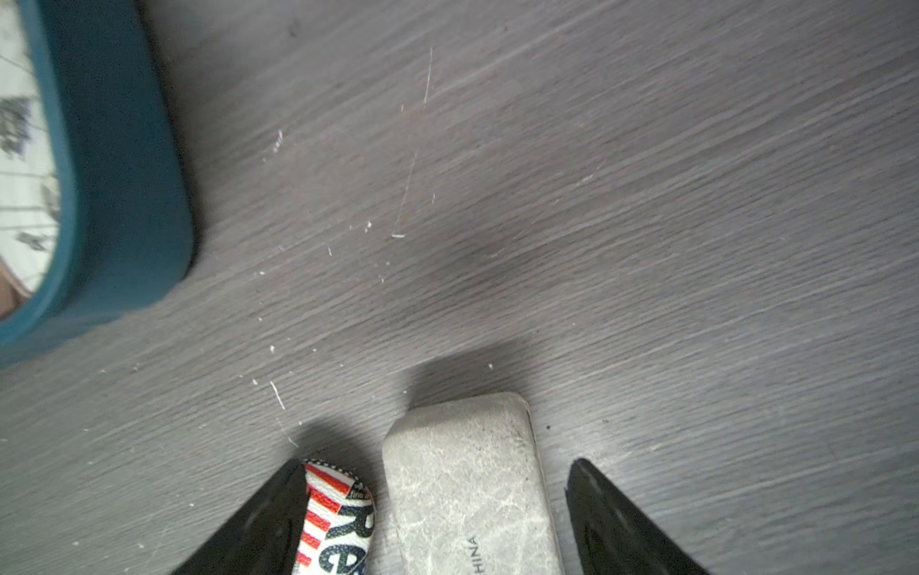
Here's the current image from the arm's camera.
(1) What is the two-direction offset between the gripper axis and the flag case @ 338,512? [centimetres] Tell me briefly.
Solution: Go 5.0 centimetres to the left and 6.7 centimetres down.
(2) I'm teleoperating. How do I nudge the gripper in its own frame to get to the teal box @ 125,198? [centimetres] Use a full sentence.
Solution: Move the gripper 14.1 centimetres to the left, 5.9 centimetres up and 8.0 centimetres forward.
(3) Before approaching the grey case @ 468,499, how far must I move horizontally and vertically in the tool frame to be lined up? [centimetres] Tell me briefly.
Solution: Move 1.0 centimetres to the right and 4.5 centimetres down.
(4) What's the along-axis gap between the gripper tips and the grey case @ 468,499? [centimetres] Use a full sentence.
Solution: For the fingertips to be even with the grey case @ 468,499, the arm must advance 2.1 centimetres.
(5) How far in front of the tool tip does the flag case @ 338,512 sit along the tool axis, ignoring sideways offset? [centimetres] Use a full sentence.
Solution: To be level with the flag case @ 338,512, the gripper must still advance 2.9 centimetres.
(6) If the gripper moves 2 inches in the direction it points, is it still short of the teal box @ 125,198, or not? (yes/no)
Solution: Yes
